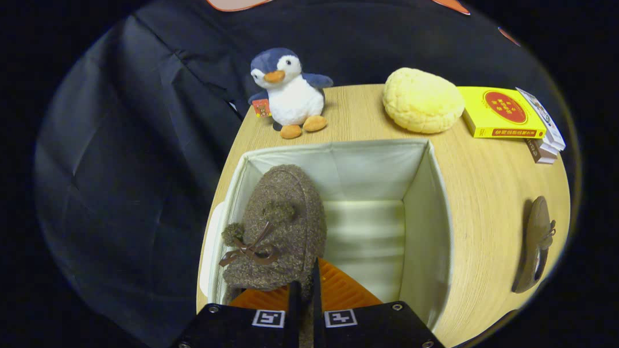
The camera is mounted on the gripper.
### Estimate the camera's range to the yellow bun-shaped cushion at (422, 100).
26.3 centimeters, roughly.

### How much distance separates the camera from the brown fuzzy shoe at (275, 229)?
Estimated at 12.7 centimeters.

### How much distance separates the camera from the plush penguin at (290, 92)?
35.1 centimeters from the camera.

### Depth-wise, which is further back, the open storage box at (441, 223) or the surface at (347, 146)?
The surface at (347, 146) is more distant.

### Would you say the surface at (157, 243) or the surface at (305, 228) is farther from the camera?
The more distant is the surface at (157, 243).

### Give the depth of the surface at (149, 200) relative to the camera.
That's 47.7 centimeters.

